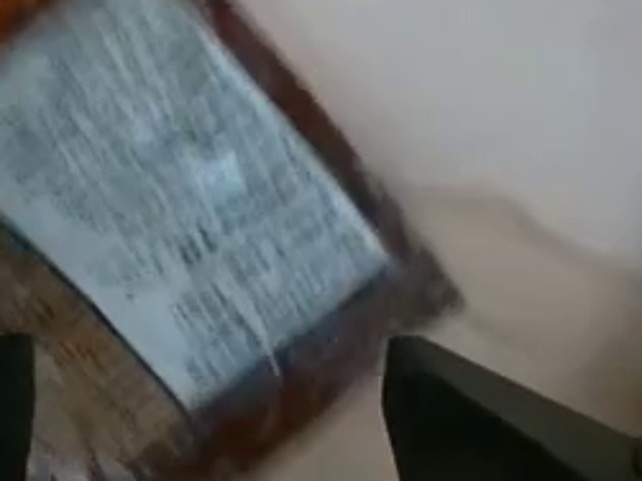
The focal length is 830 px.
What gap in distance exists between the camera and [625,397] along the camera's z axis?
160 millimetres

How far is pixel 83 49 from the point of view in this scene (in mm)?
119

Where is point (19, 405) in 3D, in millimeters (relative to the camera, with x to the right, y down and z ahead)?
(-34, 19, 91)

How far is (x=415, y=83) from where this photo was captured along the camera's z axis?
13.6 centimetres

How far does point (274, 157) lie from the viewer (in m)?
0.132

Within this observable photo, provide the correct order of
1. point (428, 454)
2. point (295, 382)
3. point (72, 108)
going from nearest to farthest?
point (428, 454), point (72, 108), point (295, 382)

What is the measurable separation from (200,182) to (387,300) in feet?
0.121

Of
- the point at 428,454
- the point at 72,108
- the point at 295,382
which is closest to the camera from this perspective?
the point at 428,454

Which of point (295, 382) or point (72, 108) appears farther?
point (295, 382)

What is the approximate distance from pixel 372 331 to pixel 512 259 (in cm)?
2.6

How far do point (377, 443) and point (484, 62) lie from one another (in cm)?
6.6

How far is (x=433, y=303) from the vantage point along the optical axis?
14.5cm

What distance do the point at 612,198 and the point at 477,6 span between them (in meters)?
0.040

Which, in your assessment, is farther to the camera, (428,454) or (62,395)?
(62,395)

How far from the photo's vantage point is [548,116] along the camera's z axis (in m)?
0.143

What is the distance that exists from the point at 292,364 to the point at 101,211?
0.041 meters

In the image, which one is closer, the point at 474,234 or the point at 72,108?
the point at 72,108

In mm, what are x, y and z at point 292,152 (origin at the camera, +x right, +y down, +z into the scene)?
(-5, -14, 132)

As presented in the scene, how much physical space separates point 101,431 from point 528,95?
0.087m

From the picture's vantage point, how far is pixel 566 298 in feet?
0.500

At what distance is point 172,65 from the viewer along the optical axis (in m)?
0.124

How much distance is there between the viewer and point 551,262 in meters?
0.150

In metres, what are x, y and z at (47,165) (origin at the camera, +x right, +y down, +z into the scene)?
(-0.041, -0.012, 0.121)
